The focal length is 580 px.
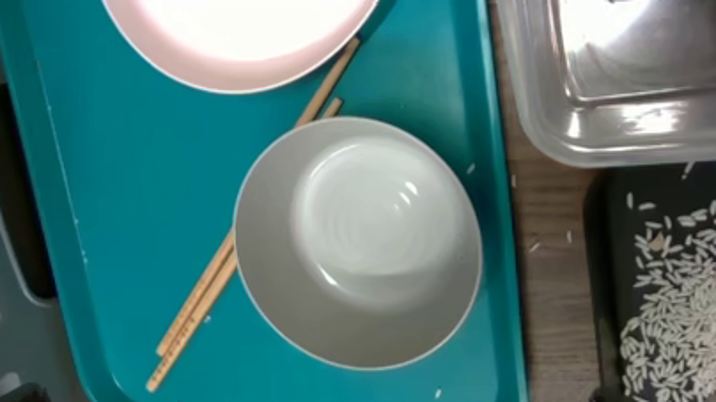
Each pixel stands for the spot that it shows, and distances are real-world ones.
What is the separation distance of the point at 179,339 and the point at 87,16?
0.213 meters

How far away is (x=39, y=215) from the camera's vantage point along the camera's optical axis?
1.231 ft

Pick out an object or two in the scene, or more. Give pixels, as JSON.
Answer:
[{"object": "clear tub", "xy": [532, 85]}]

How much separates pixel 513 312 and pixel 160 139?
225 millimetres

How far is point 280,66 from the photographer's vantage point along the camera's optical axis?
300mm

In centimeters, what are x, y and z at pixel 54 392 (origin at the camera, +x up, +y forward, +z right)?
(-13.3, 38.2, -21.1)

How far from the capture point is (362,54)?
0.957 feet

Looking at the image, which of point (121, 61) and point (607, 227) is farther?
point (121, 61)

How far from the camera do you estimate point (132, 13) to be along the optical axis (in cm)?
31.9

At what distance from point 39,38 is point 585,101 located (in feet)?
1.086

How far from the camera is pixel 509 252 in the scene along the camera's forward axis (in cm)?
27.6

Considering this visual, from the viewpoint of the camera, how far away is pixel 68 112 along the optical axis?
1.203 ft

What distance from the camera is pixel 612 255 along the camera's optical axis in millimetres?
272

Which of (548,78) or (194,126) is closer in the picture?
(548,78)

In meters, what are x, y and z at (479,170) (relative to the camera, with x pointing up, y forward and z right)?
(0.014, 0.282, 0.058)

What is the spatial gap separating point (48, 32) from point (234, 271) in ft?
0.652

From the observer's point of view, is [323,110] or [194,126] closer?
[323,110]

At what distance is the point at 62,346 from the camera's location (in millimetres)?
391
